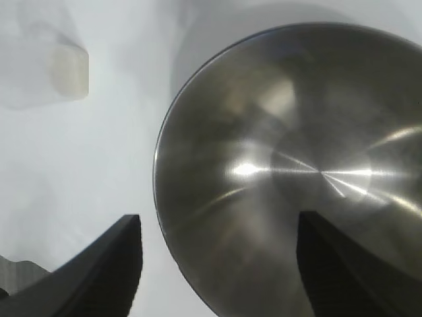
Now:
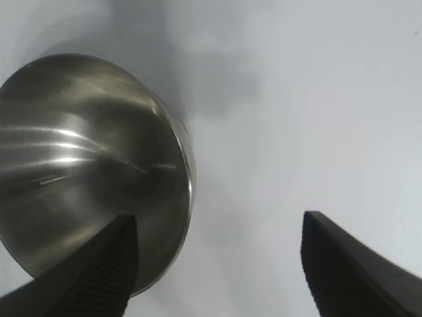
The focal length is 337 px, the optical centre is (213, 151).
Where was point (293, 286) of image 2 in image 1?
hidden
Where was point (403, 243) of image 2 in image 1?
out of view
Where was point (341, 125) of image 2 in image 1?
out of view
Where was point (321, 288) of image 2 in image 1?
on the gripper
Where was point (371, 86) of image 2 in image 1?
out of view
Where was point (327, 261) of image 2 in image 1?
on the gripper
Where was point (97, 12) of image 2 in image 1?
out of view
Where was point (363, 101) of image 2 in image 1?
out of view
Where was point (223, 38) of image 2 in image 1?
out of view
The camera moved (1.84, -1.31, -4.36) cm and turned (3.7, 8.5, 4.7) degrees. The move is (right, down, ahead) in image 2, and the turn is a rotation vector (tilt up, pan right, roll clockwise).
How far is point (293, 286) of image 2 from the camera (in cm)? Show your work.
In image 1: hidden, so can't triangulate
Depth by eye ≈ 32.6 cm
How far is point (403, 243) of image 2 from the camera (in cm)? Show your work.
In image 1: out of view, so can't triangulate
Depth by eye ≈ 30.2 cm
